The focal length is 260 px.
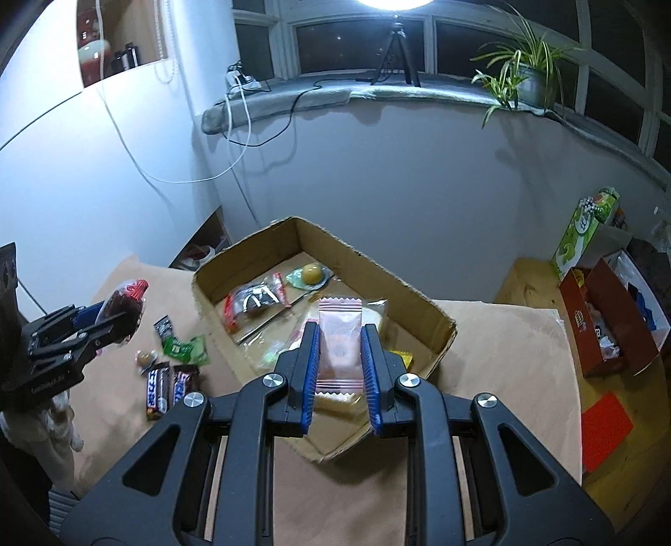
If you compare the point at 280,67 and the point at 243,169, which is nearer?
the point at 243,169

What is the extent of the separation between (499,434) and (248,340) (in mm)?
277

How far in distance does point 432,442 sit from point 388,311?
0.769 feet

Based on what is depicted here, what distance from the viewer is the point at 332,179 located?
0.65m

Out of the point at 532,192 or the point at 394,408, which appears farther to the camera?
the point at 532,192

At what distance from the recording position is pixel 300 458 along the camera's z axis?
18.9 centimetres

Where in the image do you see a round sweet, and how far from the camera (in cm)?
(146, 358), 25.1 cm

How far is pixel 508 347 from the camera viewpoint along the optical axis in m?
0.24

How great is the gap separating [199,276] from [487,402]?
0.32m

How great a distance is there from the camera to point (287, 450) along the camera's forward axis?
19.5 centimetres

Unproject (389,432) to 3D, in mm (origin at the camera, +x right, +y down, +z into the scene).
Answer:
(16, 50, 65)

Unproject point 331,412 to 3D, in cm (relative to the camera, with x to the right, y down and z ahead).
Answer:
(-0.6, 13.6, 21.3)

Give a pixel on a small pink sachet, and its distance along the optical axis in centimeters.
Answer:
(339,345), 11.9 centimeters

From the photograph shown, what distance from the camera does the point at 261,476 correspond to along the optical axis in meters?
0.04

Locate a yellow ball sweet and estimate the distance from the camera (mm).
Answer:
[311,274], 321 mm

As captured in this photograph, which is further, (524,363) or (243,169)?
(243,169)

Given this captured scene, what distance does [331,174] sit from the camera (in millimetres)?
637

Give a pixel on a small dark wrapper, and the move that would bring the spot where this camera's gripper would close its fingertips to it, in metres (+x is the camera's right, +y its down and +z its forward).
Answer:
(164,326), offset (-0.240, 0.048, 0.162)

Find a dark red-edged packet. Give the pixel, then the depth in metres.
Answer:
(256,300), 0.285 metres

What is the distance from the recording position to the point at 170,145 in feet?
1.73

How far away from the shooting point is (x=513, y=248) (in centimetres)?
64.6

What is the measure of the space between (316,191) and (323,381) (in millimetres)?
630

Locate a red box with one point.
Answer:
(604, 328)
